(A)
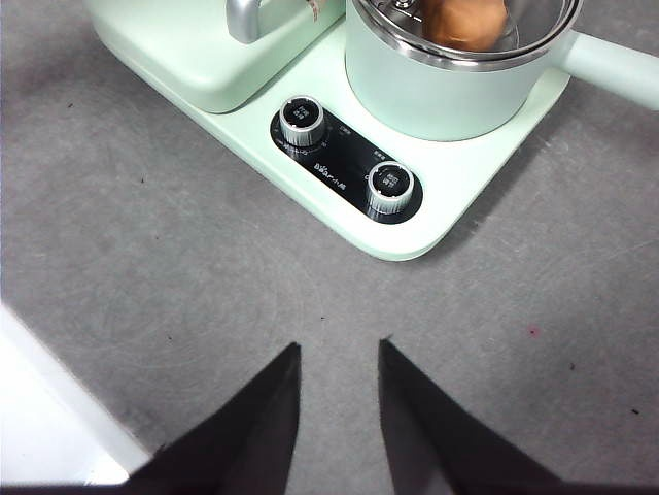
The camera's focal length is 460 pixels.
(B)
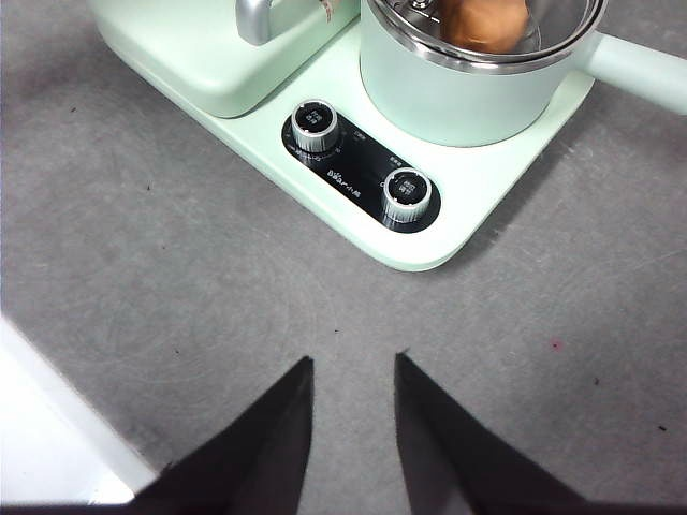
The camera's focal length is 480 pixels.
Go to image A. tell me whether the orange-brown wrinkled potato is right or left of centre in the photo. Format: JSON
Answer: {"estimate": "right"}
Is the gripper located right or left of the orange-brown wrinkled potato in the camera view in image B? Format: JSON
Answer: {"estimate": "left"}
